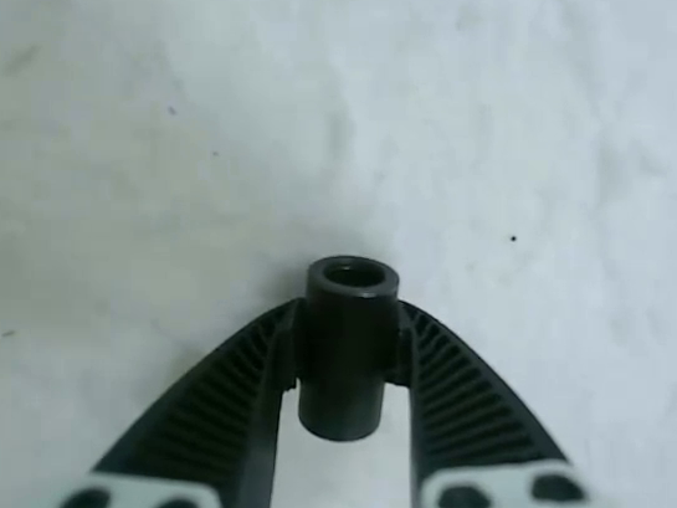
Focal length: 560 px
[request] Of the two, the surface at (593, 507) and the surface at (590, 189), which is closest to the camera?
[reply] It looks like the surface at (593, 507) is nearer.
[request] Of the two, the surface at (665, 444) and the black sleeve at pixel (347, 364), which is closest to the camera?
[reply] It looks like the black sleeve at pixel (347, 364) is nearer.
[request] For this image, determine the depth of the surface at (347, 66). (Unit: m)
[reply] Looks like 0.123m.
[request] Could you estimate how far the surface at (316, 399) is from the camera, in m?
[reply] The camera is 0.122m from the surface at (316, 399).
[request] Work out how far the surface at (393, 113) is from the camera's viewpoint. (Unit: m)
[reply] It's roughly 0.127m from the lens.
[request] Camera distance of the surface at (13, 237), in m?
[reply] About 0.130m.
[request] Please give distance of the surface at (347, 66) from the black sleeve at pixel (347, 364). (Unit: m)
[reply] roughly 0.065m
